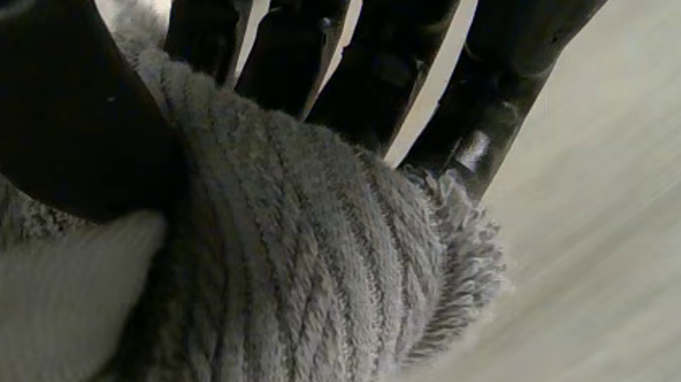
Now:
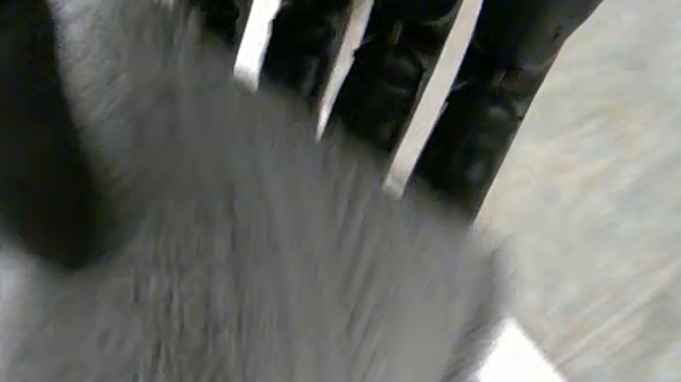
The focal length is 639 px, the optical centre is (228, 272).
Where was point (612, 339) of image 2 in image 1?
out of view
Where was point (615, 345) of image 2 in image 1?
out of view
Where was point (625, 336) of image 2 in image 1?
out of view
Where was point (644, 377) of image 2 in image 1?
out of view
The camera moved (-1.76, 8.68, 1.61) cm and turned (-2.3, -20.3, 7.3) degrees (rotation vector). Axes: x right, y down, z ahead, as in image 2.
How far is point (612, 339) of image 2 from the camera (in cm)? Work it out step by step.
Match in image 1: out of view, so can't triangulate
Depth by eye ≈ 59.4 cm
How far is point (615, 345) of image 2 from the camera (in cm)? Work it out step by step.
Match in image 1: out of view, so can't triangulate
Depth by eye ≈ 59.1 cm
